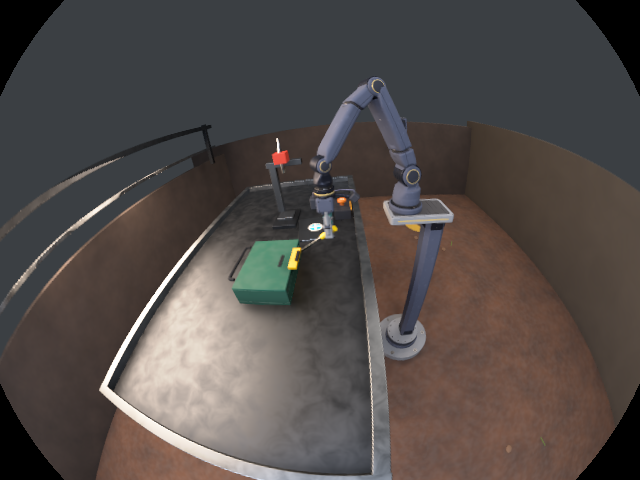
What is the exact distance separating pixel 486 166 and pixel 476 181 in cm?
37.8

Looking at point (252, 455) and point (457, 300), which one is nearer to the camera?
point (252, 455)

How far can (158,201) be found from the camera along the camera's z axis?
1.721 meters

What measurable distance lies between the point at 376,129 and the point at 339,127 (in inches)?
104.11

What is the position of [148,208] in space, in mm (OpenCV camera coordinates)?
(-1687, -310, 1584)

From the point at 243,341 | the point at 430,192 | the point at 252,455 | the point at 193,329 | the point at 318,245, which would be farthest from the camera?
the point at 430,192

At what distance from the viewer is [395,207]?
730mm

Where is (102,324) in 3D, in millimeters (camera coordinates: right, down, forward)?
(-1710, 664, 924)

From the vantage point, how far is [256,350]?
50.1 centimetres

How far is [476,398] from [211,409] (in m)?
1.416

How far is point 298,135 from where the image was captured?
2836mm

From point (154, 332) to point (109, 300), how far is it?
122.9 cm

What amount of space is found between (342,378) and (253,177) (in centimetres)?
333.8

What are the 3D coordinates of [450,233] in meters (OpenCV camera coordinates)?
(1.576, -0.079, 2.219)

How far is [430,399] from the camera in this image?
2.899ft

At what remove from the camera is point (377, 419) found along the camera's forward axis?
0.979 feet

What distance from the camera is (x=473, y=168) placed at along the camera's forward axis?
2.660 meters

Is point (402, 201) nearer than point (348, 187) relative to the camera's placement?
Yes

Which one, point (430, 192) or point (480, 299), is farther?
point (430, 192)

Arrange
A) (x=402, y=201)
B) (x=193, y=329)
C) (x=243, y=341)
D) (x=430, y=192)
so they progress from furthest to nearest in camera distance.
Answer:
(x=430, y=192), (x=402, y=201), (x=193, y=329), (x=243, y=341)

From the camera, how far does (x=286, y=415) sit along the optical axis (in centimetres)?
34.9

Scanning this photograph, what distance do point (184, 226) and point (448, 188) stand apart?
3970 millimetres

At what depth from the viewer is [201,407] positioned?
35.0 centimetres
